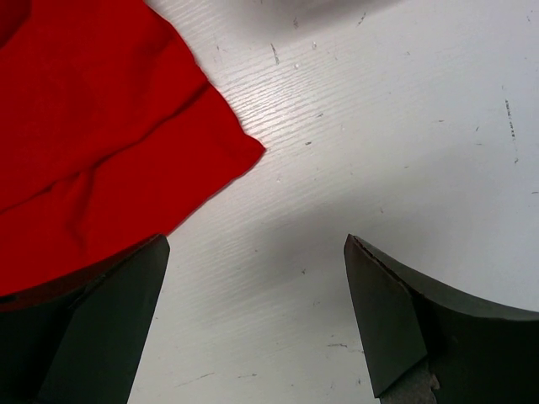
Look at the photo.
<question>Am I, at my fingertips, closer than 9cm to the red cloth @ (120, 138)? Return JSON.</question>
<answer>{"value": false}</answer>
